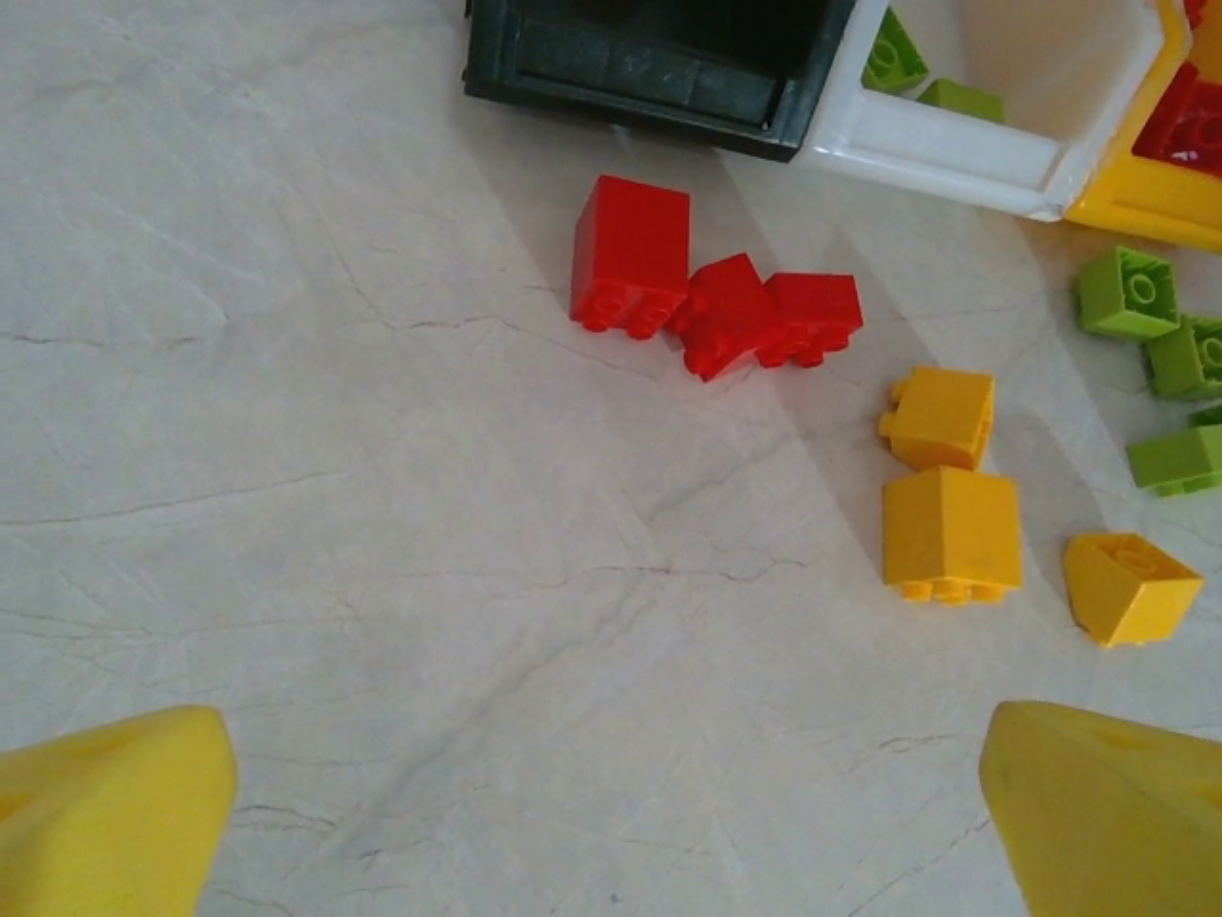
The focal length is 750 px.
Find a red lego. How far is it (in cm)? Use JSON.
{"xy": [634, 228], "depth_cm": 24.0}
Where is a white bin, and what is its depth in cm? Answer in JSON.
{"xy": [1066, 62], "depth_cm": 29.5}
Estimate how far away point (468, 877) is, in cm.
21.0
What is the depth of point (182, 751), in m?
0.083
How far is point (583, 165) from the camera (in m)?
0.278
